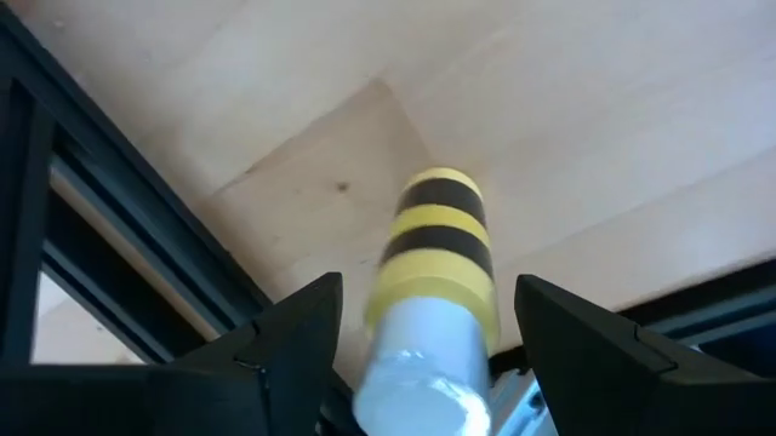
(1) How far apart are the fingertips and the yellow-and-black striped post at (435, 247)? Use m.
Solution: 0.019
